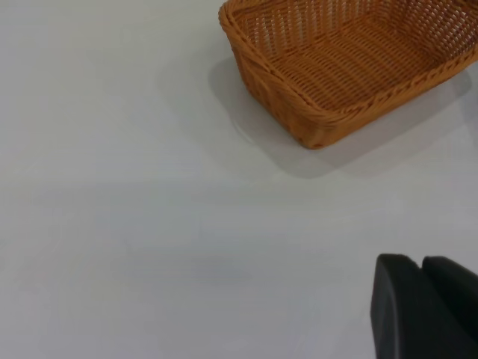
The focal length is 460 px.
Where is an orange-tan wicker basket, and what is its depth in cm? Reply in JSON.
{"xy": [329, 65], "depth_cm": 57.0}
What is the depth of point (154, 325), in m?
0.393
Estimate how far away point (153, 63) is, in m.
0.569
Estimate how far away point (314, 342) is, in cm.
39.1
